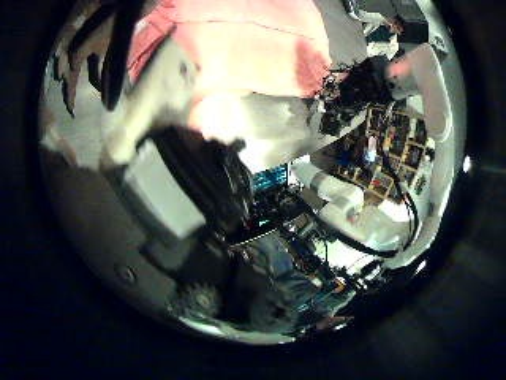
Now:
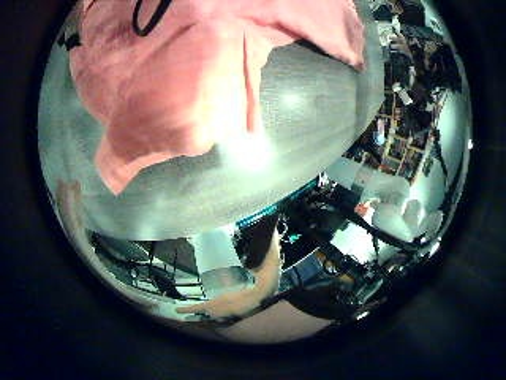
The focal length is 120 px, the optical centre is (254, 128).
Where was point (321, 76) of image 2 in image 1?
[271, 107]
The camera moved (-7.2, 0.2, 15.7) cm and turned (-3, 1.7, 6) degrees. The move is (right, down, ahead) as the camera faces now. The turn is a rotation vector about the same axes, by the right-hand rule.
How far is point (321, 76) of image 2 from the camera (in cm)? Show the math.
Match in image 1: (271, 107)
Lens distortion: too large to triangulate
Estimated depth ~ 15.8 cm
